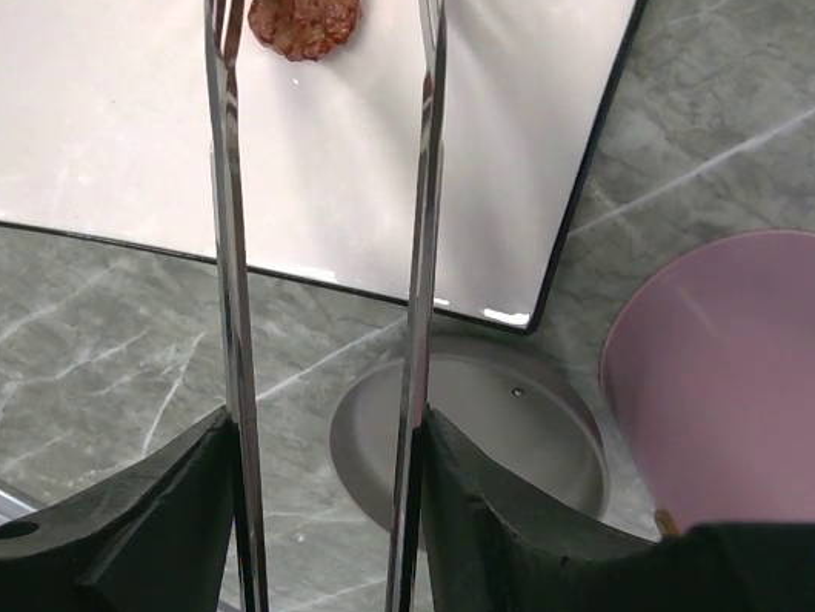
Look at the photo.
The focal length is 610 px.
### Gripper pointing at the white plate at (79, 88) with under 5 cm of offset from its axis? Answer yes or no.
no

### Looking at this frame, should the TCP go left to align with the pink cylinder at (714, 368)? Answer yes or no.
no

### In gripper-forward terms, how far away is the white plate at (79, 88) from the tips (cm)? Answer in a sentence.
The approach depth from the fingertips to the white plate at (79, 88) is about 11.4 cm.

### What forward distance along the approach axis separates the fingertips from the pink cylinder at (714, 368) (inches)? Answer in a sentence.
Counting only the direction the gripper points, the pink cylinder at (714, 368) is ahead of the jaw tips by 1.1 in.

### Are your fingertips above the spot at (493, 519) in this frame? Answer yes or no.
Yes.

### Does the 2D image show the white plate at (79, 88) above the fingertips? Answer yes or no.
Yes.

